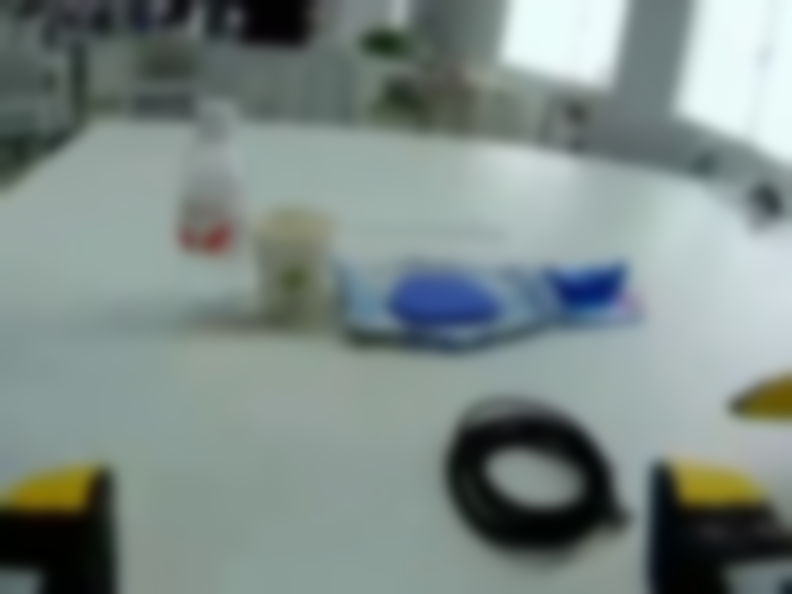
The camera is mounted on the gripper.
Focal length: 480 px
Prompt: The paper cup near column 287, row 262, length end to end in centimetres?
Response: 9.6

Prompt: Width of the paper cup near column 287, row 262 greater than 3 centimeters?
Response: Yes.

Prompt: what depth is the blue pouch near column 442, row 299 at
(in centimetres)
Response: 44.7

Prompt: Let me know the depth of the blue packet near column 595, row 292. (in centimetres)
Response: 50.3

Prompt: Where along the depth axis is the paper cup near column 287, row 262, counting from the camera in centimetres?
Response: 37.2

